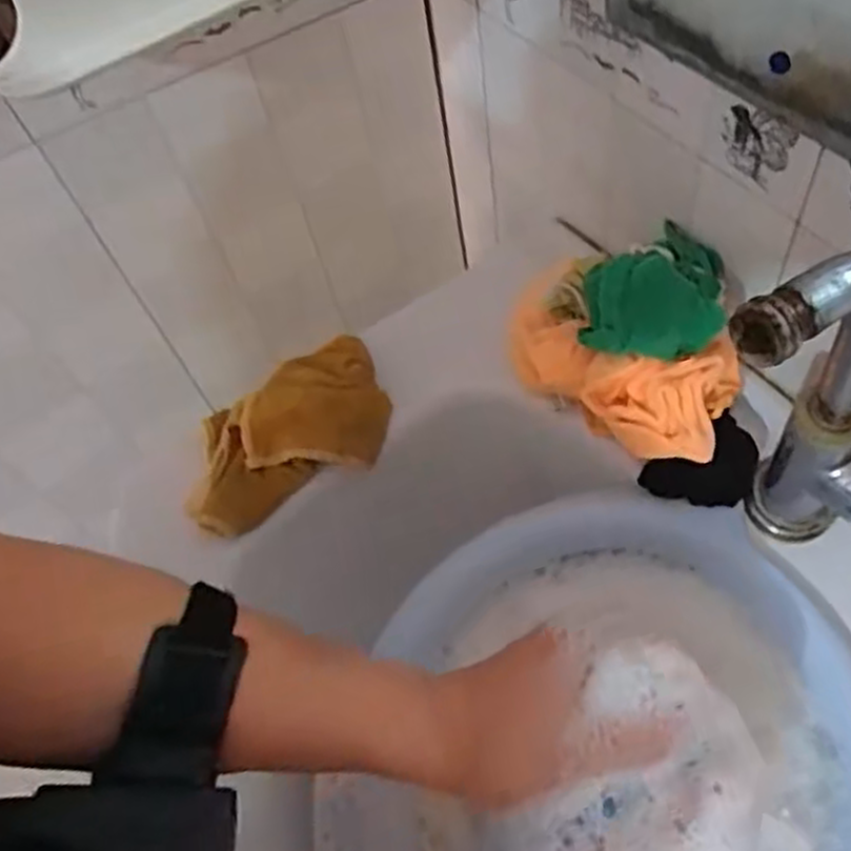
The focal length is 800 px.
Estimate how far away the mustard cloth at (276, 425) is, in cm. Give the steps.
Edge pixels: (187, 508), (388, 395)
Real size ≈ 15.4 cm
Size in pixels = √((388 − 187)² + (508 − 395)²) = 231 px
Depth = focal length × real size / size in pixels = 800 × 15.4 / 231 = 53.3 cm
